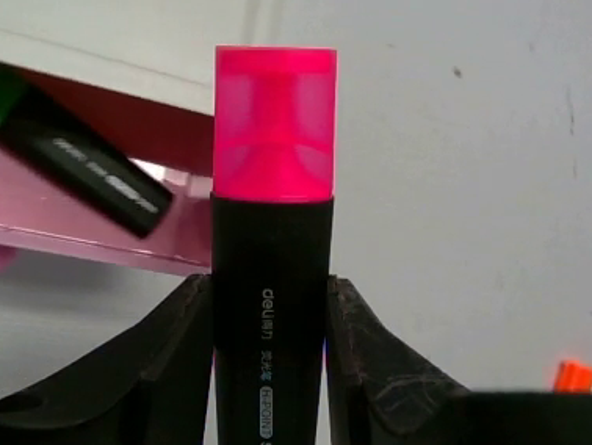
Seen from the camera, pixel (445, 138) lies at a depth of 433 millimeters.
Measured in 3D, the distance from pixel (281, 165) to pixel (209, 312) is 34 millimeters.
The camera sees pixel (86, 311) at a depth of 339 millimeters.
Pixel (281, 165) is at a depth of 128 millimeters.
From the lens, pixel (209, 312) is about 125 millimeters away.
